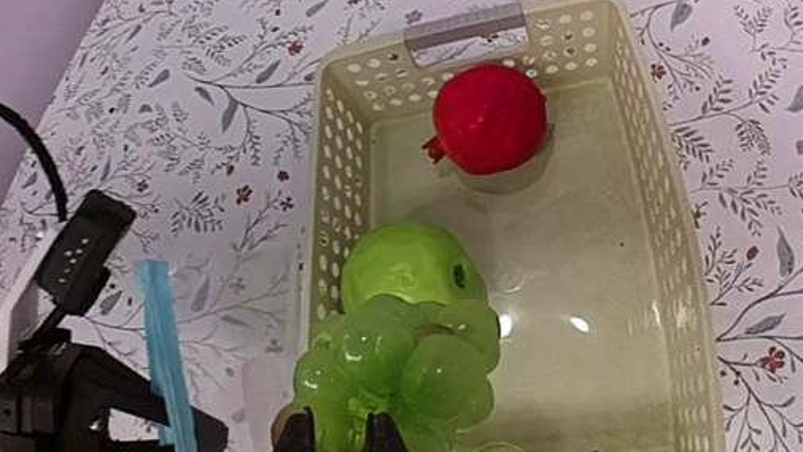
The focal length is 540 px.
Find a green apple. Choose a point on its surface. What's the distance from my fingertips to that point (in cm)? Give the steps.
Where the fingertips would meet: at (340, 434), depth ~ 9.3 cm
Green apple: at (411, 261), depth ~ 28.4 cm
Ahead = object depth - fingertip depth = 28.4 - 9.3 = 19.1 cm
Right of the fingertips ~ 4.0 cm
Down from the fingertips ~ 0.4 cm
Distance = sqrt(ahead**2 + right**2 + down**2) = sqrt(19.1**2 + 4.0**2 + 0.4**2) = 19.5 cm
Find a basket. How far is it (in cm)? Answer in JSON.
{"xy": [582, 250], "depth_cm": 31.7}
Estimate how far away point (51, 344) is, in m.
0.231
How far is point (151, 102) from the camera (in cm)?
56.8
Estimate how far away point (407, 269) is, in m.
0.283
